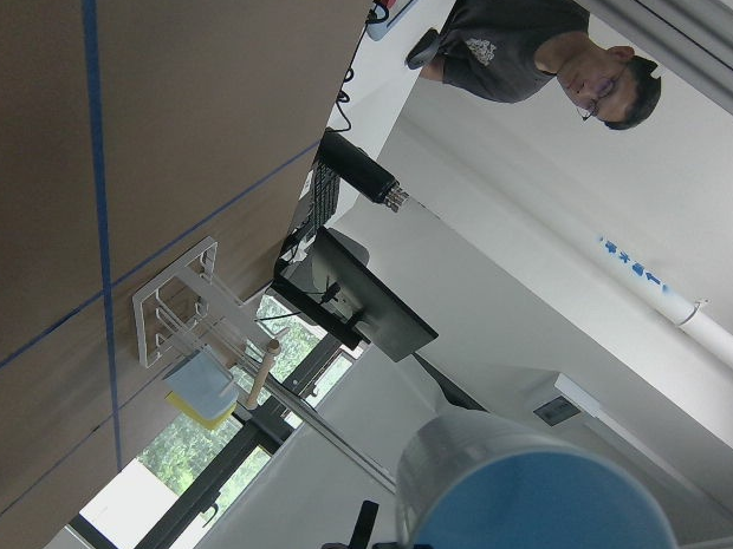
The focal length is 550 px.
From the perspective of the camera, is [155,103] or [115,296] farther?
[115,296]

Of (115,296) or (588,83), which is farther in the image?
(588,83)

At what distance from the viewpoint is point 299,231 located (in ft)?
4.325

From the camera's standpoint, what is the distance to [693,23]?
482 mm

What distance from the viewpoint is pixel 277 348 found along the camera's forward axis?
0.678m

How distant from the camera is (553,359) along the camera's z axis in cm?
260.0

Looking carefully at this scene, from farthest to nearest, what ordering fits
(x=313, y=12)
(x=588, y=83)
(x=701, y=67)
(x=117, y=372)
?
(x=588, y=83) → (x=117, y=372) → (x=313, y=12) → (x=701, y=67)

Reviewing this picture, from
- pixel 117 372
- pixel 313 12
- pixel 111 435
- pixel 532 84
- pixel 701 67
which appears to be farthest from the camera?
pixel 532 84

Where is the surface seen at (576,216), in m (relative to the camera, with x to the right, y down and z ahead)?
(0.975, -0.269, 2.565)

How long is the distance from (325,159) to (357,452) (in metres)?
0.744

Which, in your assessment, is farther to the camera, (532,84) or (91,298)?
(532,84)

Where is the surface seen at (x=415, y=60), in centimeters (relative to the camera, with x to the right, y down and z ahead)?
(11.6, -50.5, 130.3)

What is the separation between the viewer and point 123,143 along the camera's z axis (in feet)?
1.477

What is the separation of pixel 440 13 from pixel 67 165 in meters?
1.079

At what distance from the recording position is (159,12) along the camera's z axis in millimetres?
386

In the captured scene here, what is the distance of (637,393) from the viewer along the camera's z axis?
2.443m

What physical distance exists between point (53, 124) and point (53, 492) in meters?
0.780

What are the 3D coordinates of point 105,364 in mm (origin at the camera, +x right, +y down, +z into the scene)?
(-347, 120, 729)

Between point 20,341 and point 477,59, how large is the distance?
1462mm

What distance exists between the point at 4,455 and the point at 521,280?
2118 mm

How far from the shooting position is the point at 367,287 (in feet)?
3.669

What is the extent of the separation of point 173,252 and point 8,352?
21.2 cm

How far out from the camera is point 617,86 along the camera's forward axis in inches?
56.35
